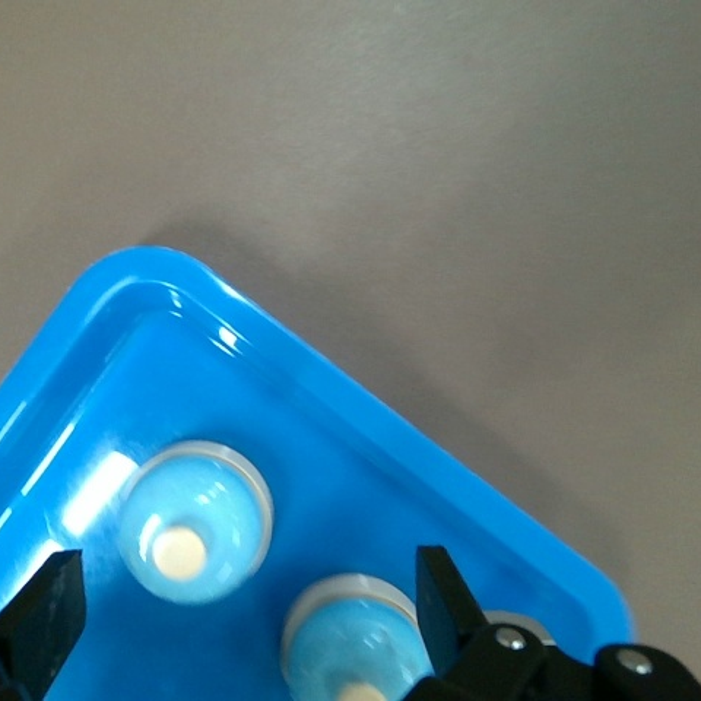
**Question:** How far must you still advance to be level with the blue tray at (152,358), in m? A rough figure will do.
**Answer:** 0.08

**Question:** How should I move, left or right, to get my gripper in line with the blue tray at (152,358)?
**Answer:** left

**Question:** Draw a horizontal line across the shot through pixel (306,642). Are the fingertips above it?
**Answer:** yes

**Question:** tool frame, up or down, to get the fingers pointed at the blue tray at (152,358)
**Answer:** up

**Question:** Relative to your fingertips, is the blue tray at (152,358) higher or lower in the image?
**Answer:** higher

